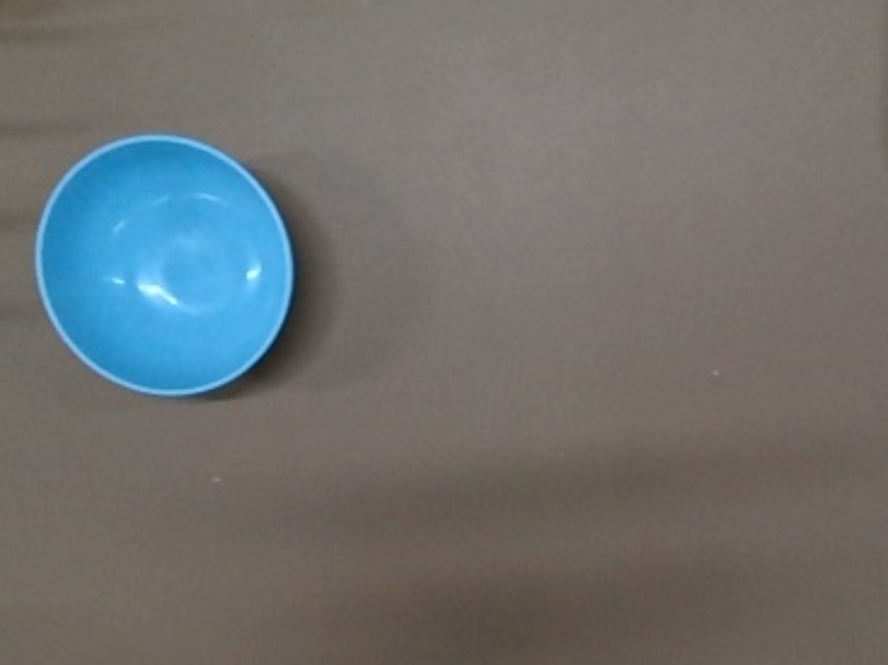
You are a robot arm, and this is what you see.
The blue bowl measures 129 millimetres across.
